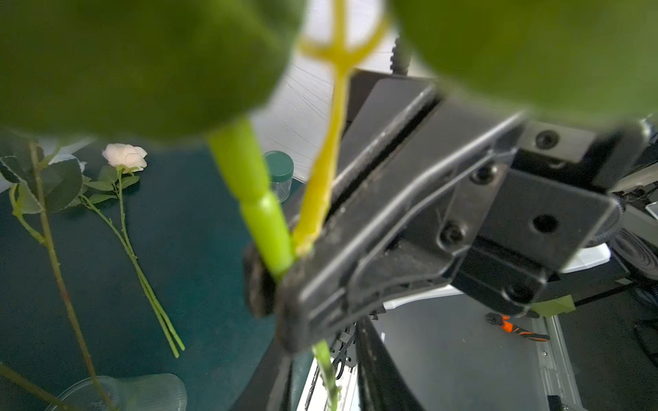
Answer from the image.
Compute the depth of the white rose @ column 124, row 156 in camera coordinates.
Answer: About 55.4cm
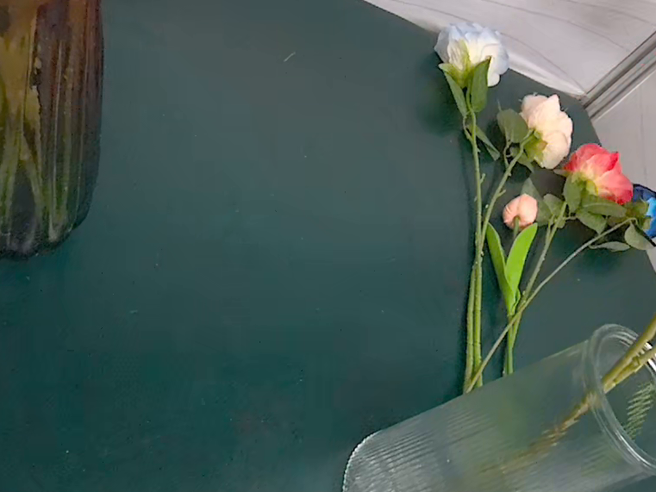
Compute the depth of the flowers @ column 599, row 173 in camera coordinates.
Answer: About 68.9cm
